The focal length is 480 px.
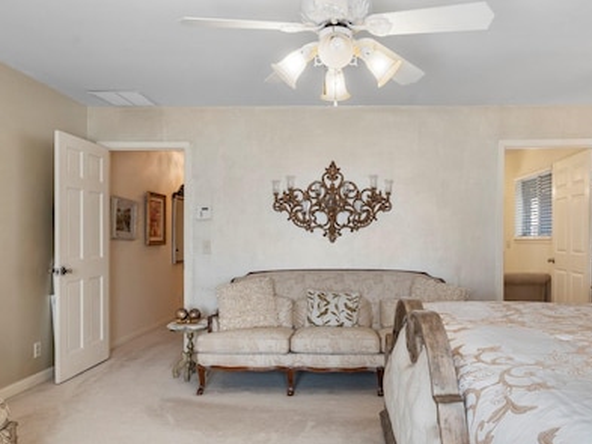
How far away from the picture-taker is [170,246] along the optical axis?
22.8ft

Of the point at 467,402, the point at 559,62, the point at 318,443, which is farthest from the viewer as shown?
the point at 559,62

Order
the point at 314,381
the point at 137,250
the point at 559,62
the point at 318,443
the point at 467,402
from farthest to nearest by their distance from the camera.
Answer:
the point at 137,250
the point at 314,381
the point at 559,62
the point at 318,443
the point at 467,402

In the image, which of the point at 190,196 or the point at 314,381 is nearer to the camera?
the point at 314,381

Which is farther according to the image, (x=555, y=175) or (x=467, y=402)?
(x=555, y=175)

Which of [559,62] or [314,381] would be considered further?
[314,381]

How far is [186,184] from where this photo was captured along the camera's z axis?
4.74 metres

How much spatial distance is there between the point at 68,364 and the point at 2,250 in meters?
1.05

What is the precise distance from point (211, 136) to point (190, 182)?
487mm

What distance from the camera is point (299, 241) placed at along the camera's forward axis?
458 centimetres

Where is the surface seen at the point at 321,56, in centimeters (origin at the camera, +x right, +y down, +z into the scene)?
(11, -68, 200)

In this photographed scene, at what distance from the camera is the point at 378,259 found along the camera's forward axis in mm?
4493

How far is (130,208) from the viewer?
5611 mm

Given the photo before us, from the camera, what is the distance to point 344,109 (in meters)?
4.55

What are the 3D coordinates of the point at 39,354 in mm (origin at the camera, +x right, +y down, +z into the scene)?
(-2049, 1077, 4013)

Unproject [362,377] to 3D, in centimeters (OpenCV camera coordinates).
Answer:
(56, 131, 396)

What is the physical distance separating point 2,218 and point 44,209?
534mm

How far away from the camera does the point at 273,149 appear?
463 cm

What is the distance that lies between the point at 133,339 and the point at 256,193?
2338mm

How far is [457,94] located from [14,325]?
3.94 m

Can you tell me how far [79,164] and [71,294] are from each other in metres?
1.08

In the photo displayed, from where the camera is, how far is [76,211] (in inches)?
164

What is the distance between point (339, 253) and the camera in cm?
453
